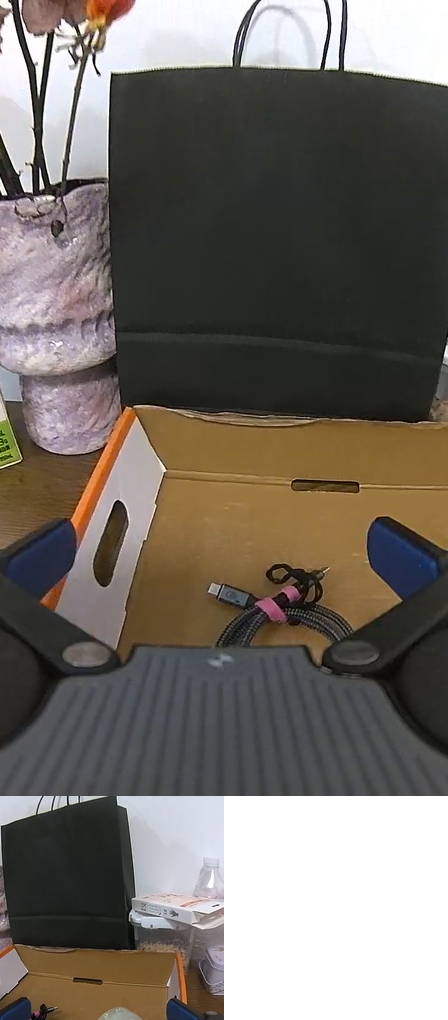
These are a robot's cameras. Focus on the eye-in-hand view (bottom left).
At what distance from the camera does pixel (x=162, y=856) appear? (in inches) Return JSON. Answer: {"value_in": 16.0}
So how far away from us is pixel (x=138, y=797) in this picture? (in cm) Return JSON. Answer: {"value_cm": 38.6}
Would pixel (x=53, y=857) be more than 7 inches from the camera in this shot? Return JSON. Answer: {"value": true}
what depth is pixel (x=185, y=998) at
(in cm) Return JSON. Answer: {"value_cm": 20.1}
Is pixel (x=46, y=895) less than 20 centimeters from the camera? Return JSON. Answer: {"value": false}
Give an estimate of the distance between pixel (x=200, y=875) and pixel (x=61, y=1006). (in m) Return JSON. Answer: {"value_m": 0.361}
